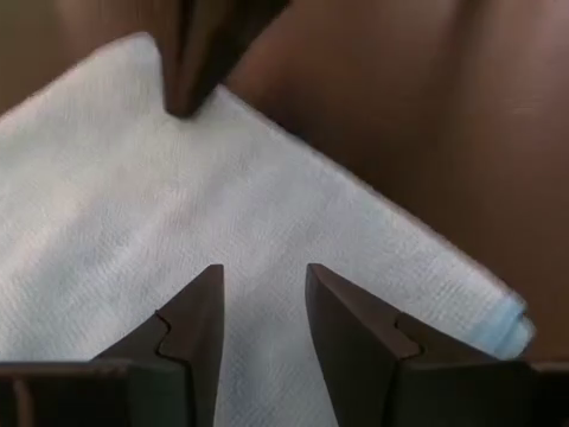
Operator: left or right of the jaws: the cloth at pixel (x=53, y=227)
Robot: left
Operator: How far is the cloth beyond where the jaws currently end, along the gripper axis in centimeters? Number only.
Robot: 4.6
